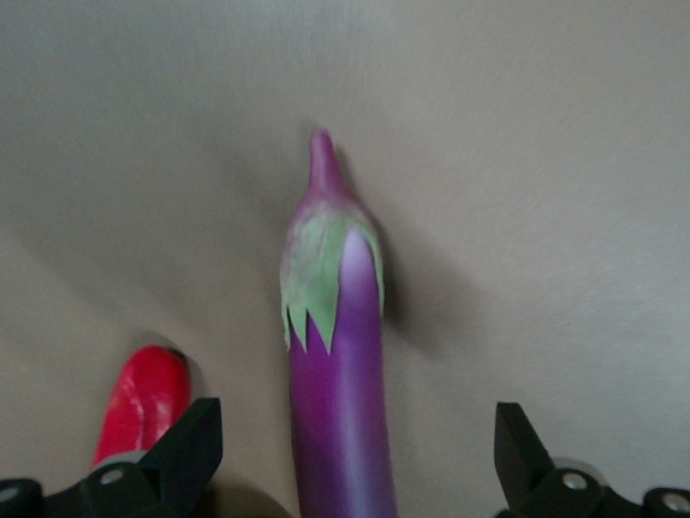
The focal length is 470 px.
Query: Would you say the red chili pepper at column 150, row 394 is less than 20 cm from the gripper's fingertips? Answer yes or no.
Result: yes
